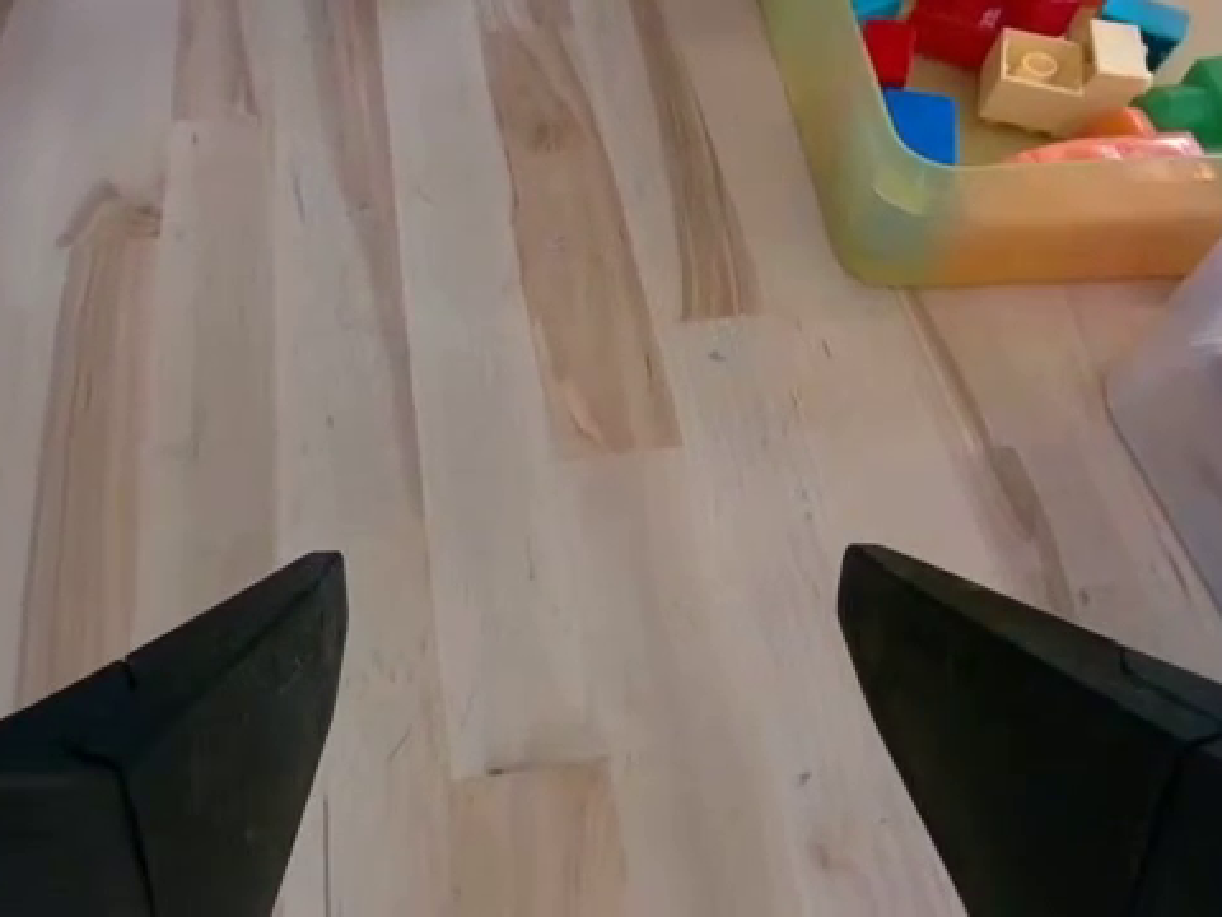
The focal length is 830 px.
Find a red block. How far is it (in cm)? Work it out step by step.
Pixel: (953, 36)
Edge pixels: (916, 34), (995, 40)
Apparent size = √((995 - 916)² + (40 - 34)²) = 79 px
Physical size ≈ 3.1 cm
Depth = focal length × physical size / apparent size = 830 × 3.1 / 79 = 32.6 cm
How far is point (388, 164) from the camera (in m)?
0.33
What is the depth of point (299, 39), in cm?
36.8
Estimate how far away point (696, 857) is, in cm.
22.0
